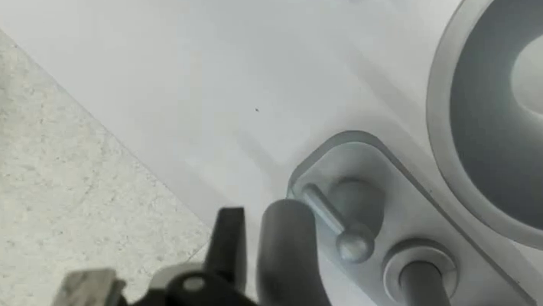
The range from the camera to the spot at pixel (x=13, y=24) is 30.2 cm.
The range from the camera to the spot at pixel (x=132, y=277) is 91.7 cm.
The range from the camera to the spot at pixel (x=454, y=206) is 29.7 cm.
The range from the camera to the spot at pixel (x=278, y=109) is 29.4 cm.
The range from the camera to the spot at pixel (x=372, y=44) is 27.9 cm.
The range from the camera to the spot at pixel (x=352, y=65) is 28.3 cm.
